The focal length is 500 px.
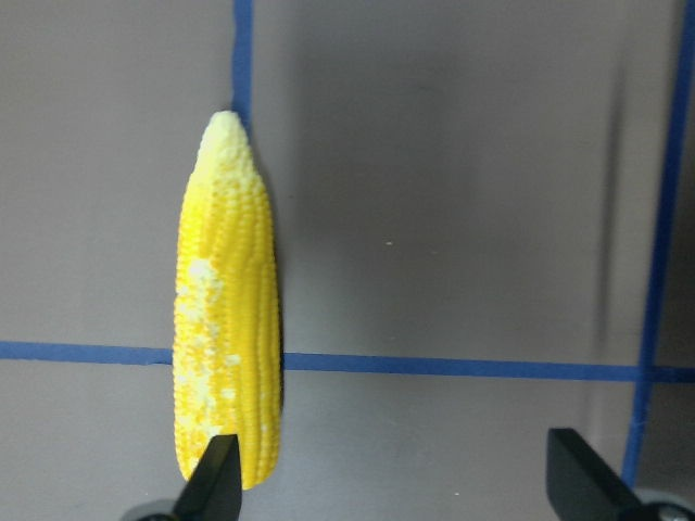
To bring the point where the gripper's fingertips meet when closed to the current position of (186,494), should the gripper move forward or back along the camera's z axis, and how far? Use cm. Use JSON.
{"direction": "back", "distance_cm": 4.7}

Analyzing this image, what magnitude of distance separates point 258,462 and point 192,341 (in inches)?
2.94

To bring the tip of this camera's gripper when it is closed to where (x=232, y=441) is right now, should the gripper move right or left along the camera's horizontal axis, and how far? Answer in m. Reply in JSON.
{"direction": "left", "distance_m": 0.045}

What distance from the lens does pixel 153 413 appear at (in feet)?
0.934

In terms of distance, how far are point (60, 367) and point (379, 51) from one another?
0.796 ft

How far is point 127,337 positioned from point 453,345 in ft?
0.601

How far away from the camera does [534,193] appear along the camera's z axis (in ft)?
0.929

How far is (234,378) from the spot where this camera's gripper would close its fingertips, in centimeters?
10.0

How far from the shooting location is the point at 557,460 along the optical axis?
13.8 cm

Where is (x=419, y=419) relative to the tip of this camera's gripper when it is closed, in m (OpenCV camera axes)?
(0.029, 0.036, 0.140)

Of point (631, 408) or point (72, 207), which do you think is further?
point (631, 408)

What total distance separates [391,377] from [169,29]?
8.70 inches

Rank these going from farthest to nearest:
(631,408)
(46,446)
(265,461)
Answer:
(631,408) > (46,446) > (265,461)

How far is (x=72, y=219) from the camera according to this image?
264 millimetres

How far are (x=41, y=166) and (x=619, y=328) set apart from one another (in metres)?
0.334

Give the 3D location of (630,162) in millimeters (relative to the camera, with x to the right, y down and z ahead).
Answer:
(158, -57, 285)

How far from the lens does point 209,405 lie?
237mm

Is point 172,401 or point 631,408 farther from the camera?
point 631,408

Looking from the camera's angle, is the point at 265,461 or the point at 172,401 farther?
the point at 172,401

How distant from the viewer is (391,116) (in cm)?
27.0

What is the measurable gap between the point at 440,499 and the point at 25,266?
0.272 meters

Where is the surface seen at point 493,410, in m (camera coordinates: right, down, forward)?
(0.086, 0.089, 0.303)

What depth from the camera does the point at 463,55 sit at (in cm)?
26.8

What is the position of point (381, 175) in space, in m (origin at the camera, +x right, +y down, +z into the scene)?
(0.017, -0.048, 0.275)

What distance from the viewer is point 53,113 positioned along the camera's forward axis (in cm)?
25.5

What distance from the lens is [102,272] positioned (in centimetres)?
27.0

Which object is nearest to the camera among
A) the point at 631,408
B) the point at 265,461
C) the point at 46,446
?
the point at 265,461
